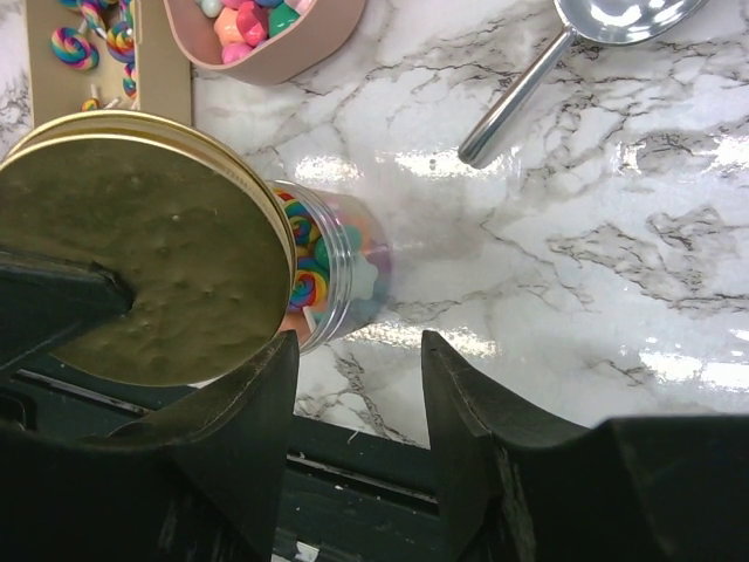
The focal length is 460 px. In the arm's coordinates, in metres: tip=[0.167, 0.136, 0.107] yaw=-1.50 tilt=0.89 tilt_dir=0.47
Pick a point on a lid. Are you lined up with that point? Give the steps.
Lid: at (162, 210)
Spot straight below the gripper: (447, 309)
Error right in the picture ≈ -0.032 m
Error up in the picture ≈ 0.041 m
Picture right, in the arm's axes = (cos(yaw), sin(yaw)) = (cos(-1.50), sin(-1.50)) = (0.071, -0.997)
Picture up, in the arm's axes = (-sin(yaw), cos(yaw)) = (0.997, 0.071)
Move = error right · picture right + error up · picture up = -0.032 · (0.071, -0.997) + 0.041 · (0.997, 0.071) = (0.039, 0.035) m
Goal = tip + move = (0.167, 0.136) + (0.039, 0.035) = (0.206, 0.171) m
Length of the move = √(0.039² + 0.035²) = 0.052 m
Lined up (within 0.02 m)? 0.052 ≥ 0.02, so no
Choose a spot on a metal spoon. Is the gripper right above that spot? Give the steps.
Metal spoon: at (604, 22)
Spot straight below the gripper: (447, 309)
Error right in the picture ≈ 0.070 m
Error up in the picture ≈ 0.115 m
Picture right, in the arm's axes = (cos(yaw), sin(yaw)) = (cos(-1.50), sin(-1.50)) = (0.071, -0.997)
Picture up, in the arm's axes = (-sin(yaw), cos(yaw)) = (0.997, 0.071)
Move = error right · picture right + error up · picture up = 0.070 · (0.071, -0.997) + 0.115 · (0.997, 0.071) = (0.120, -0.062) m
Goal = tip + move = (0.167, 0.136) + (0.120, -0.062) = (0.287, 0.074) m
Length of the move = √(0.120² + (-0.062)²) = 0.135 m
Lined up (within 0.02 m)? 0.135 ≥ 0.02, so no
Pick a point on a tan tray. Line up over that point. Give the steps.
Tan tray: at (61, 87)
Spot straight below the gripper: (447, 309)
Error right in the picture ≈ -0.255 m
Error up in the picture ≈ 0.142 m
Picture right, in the arm's axes = (cos(yaw), sin(yaw)) = (cos(-1.50), sin(-1.50)) = (0.071, -0.997)
Picture up, in the arm's axes = (-sin(yaw), cos(yaw)) = (0.997, 0.071)
Move = error right · picture right + error up · picture up = -0.255 · (0.071, -0.997) + 0.142 · (0.997, 0.071) = (0.123, 0.264) m
Goal = tip + move = (0.167, 0.136) + (0.123, 0.264) = (0.290, 0.400) m
Length of the move = √(0.123² + 0.264²) = 0.291 m
Lined up before moving (within 0.02 m)? 0.291 ≥ 0.02, so no
